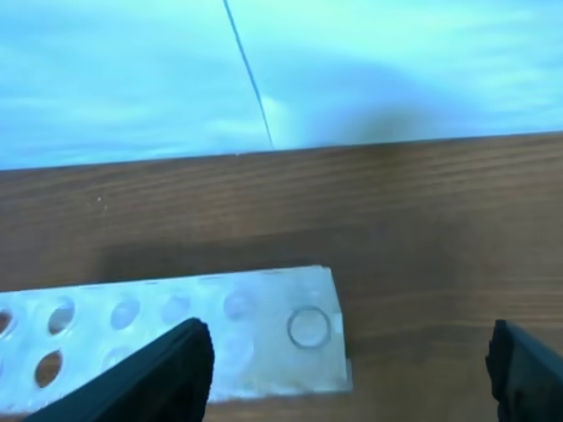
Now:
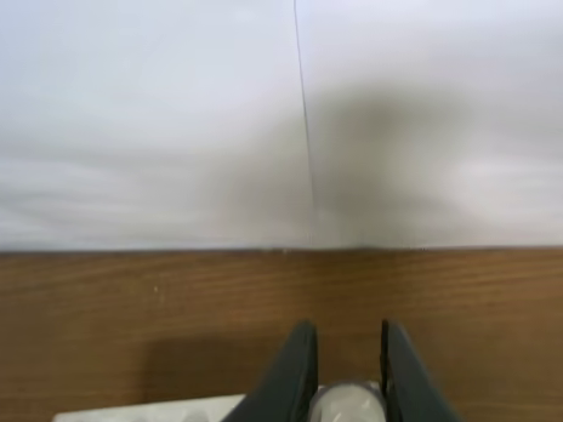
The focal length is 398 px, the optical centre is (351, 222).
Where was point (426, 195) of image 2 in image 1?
[376, 70]
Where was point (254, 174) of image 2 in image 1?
[178, 47]
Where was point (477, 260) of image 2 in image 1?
[443, 151]
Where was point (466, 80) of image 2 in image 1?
out of view
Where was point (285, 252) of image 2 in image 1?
[237, 154]
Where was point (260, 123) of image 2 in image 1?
out of view
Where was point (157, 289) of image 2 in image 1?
[102, 198]
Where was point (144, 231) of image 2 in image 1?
[81, 135]
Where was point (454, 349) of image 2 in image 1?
[417, 240]
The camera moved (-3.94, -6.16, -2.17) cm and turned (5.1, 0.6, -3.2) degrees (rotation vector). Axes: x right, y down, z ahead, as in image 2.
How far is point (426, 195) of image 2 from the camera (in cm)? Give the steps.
Match in image 1: (376, 70)
Lens distortion: small
With the camera's turn undone = (376, 70) rotated by (-5.1, -0.6, 3.2) degrees = (378, 111)
Shift in y = 111 - 195 = -84 px
Pixels from centre = 111 - 222 = -111 px
Depth = (focal length · move down - pixels from centre · move ahead) / shift = (398 · (-6.16) - (-111) · (-2.17)) / (-84) = (-2451.68 - 240.87) / (-84) = -2692.55 / (-84) = 32.1 cm
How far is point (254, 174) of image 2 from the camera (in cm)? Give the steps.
Match in image 1: (178, 47)
Lens distortion: small
With the camera's turn undone = (178, 47) rotated by (-5.1, -0.6, 3.2) degrees = (188, 78)
Shift in y = 78 - 174 = -96 px
Pixels from centre = 78 - 222 = -144 px
Depth = (focal length · move down - pixels from centre · move ahead) / shift = (398 · (-6.16) - (-144) · (-2.17)) / (-96) = (-2451.68 - 312.48) / (-96) = -2764.16 / (-96) = 28.8 cm
